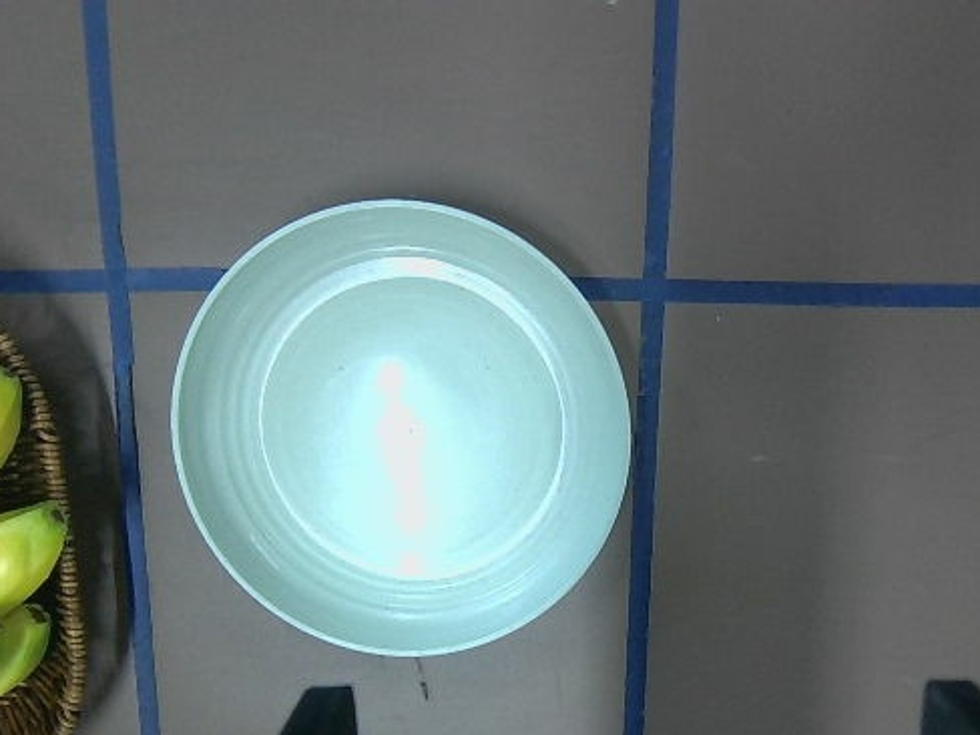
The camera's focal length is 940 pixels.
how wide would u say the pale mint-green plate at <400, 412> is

That'd be about 20 centimetres.

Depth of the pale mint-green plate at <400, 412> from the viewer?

Roughly 42 centimetres.

